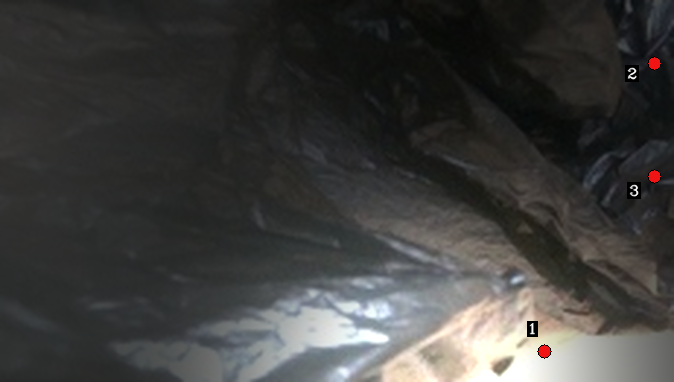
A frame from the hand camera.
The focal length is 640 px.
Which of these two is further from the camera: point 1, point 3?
point 1

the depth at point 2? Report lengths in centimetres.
12.1 cm

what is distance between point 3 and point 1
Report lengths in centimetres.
9.0 cm

